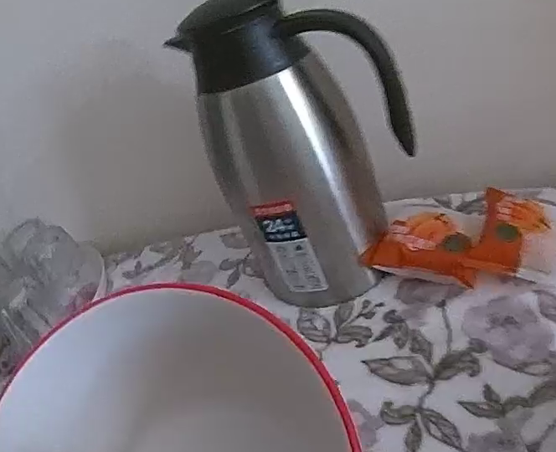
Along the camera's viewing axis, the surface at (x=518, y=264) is 38.4 cm out.
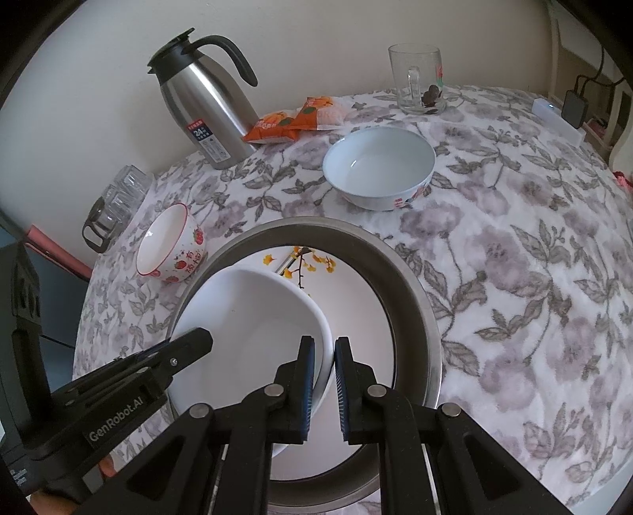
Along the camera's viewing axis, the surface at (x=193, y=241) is 28.4 cm out.
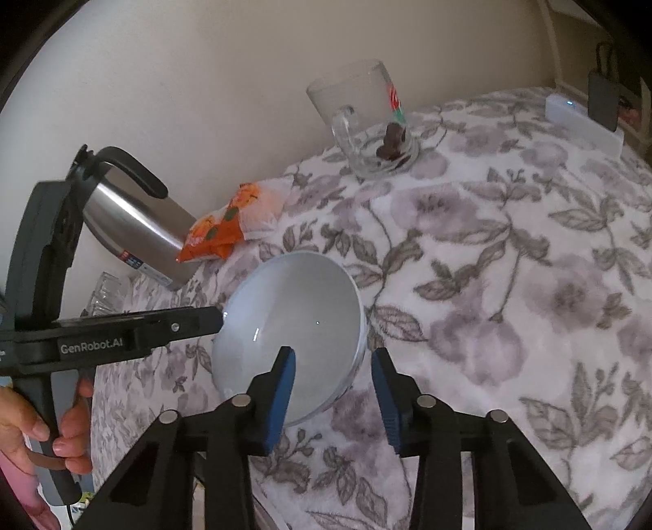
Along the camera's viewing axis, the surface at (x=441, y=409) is 6.9 cm out.
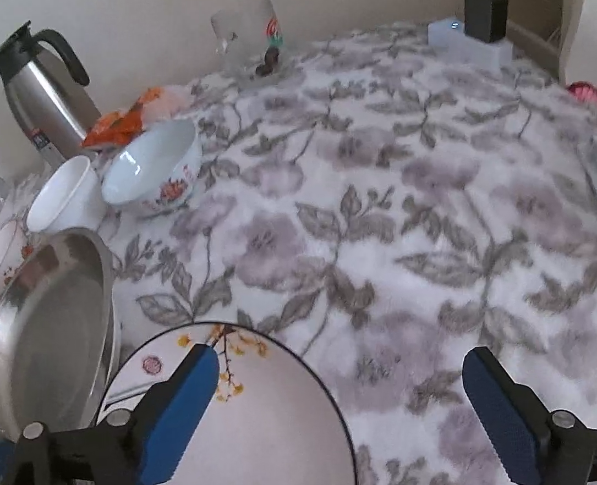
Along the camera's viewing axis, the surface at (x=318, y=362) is 19.7 cm out.
